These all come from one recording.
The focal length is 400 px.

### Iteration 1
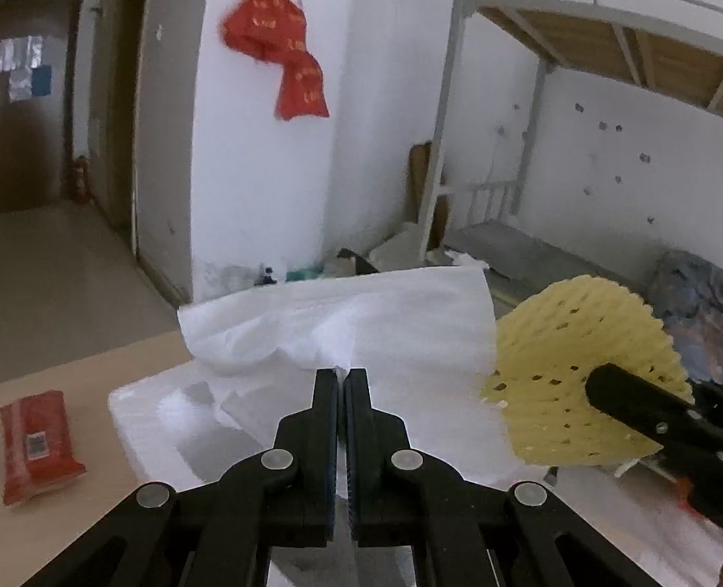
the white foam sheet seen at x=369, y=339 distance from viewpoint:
131 millimetres
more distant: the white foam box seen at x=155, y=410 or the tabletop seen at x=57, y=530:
the tabletop

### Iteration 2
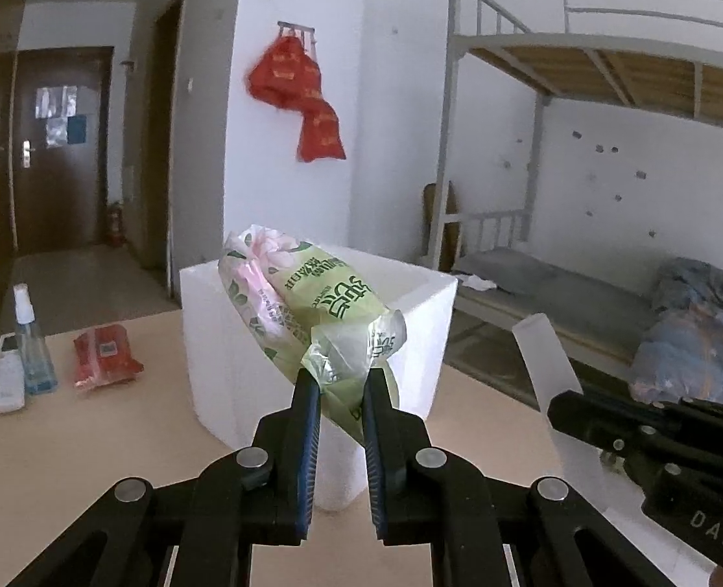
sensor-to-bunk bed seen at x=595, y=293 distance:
1707 millimetres
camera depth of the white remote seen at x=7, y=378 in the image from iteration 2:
317 millimetres
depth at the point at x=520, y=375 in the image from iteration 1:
138 millimetres
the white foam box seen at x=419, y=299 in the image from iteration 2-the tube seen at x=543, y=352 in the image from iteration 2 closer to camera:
the tube
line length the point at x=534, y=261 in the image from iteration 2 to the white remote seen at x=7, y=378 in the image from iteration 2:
2044 millimetres
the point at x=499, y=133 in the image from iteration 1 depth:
2059 millimetres
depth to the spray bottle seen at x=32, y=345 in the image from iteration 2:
322 millimetres
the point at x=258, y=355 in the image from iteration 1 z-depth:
130 millimetres
